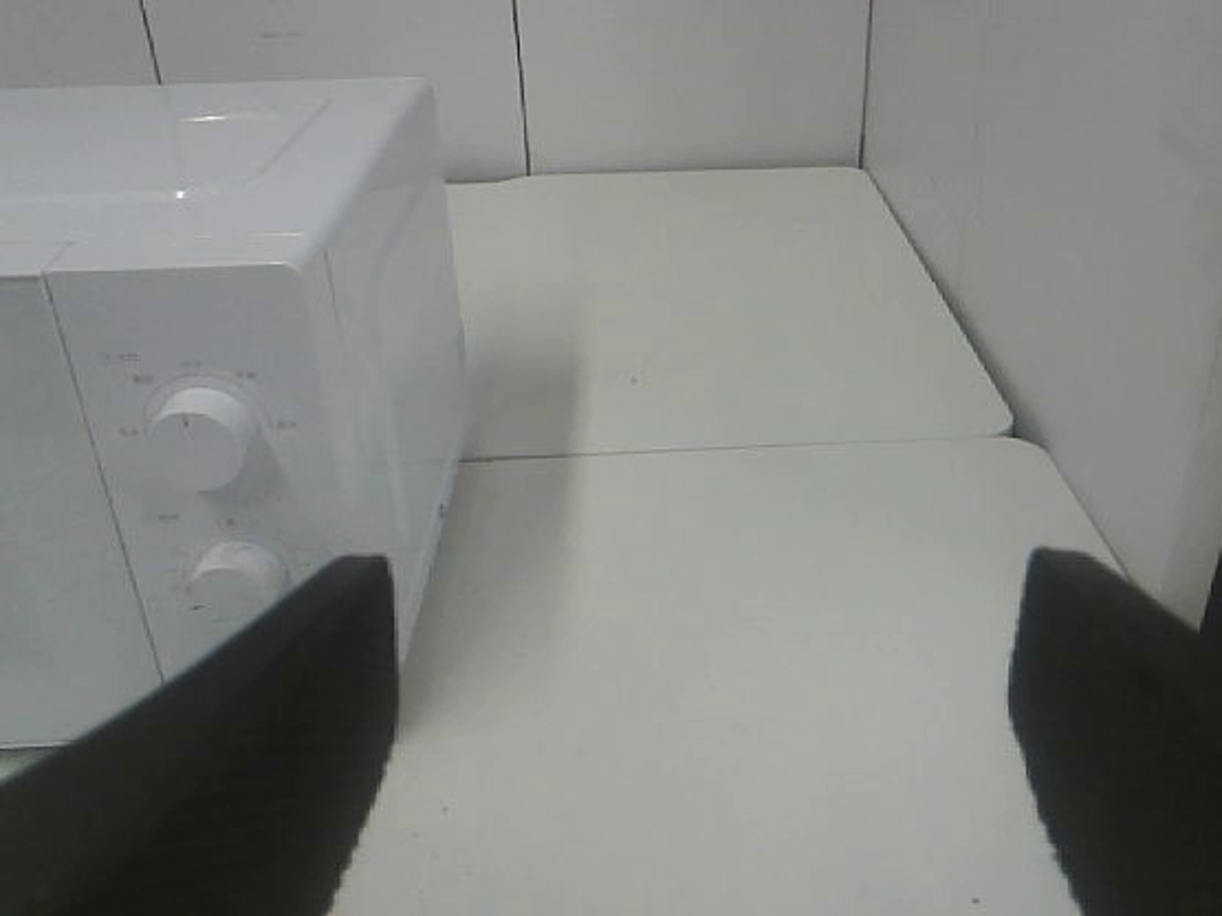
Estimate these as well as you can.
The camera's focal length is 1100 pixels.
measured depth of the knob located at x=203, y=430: 41.8 centimeters.
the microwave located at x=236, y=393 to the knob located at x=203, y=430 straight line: 1.9 centimeters.
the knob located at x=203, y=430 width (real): 3.7 centimeters.
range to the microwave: 43.0 centimeters.
